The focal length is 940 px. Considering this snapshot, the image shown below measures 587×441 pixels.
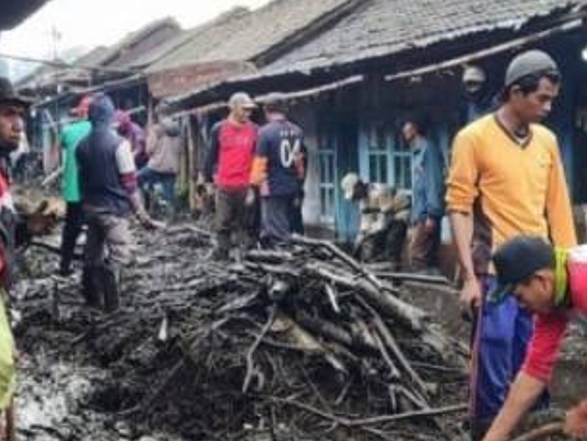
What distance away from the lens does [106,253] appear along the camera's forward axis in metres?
9.21

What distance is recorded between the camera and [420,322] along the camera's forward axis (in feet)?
23.1

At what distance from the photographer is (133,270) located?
11.8 meters

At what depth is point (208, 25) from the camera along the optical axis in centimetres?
3205

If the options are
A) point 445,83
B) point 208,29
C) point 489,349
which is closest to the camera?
point 489,349

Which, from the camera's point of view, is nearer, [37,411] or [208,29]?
[37,411]

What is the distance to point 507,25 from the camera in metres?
9.12

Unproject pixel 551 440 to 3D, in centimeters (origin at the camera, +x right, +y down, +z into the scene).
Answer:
(163, 138, 582)

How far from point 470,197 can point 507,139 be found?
36 cm

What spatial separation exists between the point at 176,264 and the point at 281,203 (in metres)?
1.92

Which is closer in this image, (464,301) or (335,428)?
(464,301)

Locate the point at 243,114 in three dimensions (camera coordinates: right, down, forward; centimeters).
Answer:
(-63, -133, 1187)

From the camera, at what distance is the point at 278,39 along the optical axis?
66.2 ft

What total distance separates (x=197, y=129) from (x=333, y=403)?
1588 centimetres

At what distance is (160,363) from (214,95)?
12151 millimetres

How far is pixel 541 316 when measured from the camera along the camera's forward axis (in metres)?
3.93

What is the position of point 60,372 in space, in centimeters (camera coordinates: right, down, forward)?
(-187, 123, 759)

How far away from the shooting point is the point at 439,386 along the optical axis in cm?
666

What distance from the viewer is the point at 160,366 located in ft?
23.0

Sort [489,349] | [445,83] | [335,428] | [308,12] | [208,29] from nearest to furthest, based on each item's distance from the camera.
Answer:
[489,349]
[335,428]
[445,83]
[308,12]
[208,29]

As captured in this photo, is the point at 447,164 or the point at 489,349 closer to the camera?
the point at 489,349

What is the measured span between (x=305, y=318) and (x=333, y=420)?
1.00 metres

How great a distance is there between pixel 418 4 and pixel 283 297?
10.8 meters
